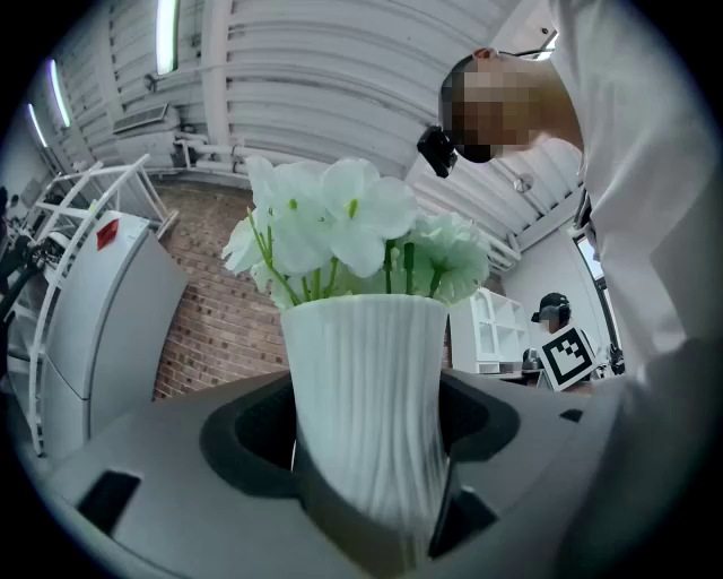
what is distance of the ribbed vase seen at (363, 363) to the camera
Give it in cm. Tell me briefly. The z-distance from the camera to the ribbed vase seen at (363, 363) is 6.4cm.
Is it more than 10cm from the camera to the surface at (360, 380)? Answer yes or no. no
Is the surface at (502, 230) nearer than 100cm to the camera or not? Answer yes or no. no
